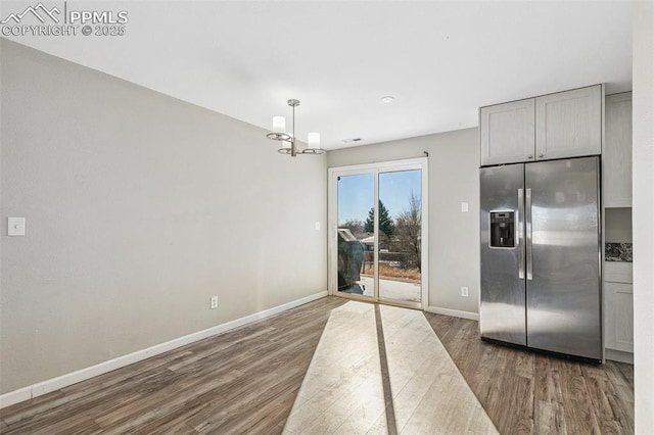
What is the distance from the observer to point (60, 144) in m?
2.49

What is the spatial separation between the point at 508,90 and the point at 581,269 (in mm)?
1814

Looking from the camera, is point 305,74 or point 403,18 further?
point 305,74

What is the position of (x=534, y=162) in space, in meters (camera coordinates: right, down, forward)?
(2.08, -0.55, 3.18)

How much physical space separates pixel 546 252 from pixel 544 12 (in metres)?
2.12

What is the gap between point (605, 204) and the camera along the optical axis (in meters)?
3.06

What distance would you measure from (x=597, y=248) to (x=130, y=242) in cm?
425

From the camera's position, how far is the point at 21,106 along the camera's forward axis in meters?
2.30

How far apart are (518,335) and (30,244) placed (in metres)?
4.33

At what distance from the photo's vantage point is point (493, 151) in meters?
3.48

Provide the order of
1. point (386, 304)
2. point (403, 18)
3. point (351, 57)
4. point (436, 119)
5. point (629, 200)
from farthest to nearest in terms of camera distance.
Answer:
point (386, 304), point (436, 119), point (629, 200), point (351, 57), point (403, 18)

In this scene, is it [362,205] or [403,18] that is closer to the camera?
[403,18]

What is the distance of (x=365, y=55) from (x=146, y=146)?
2.18 metres

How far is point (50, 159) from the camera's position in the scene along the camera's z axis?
95.9 inches

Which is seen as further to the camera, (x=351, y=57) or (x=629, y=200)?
(x=629, y=200)

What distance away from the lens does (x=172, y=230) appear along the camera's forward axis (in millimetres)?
3252

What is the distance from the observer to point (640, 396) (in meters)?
1.12

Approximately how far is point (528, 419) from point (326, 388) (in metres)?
1.39

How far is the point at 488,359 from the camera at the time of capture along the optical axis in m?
3.00

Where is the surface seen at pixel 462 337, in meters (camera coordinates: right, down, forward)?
(1.53, 1.36, 3.59)

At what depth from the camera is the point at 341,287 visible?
5.56 meters

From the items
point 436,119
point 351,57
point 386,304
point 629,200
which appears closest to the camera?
point 351,57

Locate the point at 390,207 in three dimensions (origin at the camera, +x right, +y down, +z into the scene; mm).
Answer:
(1014, -154, 5039)
